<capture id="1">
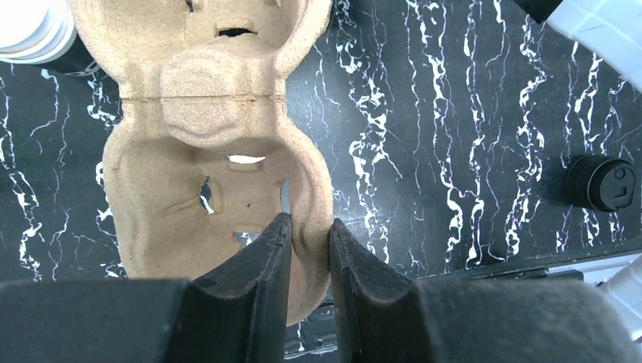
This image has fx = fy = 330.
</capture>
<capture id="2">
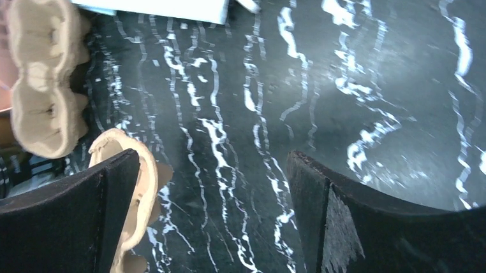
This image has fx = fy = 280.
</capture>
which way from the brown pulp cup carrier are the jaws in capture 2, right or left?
Right
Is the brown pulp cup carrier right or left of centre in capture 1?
Left
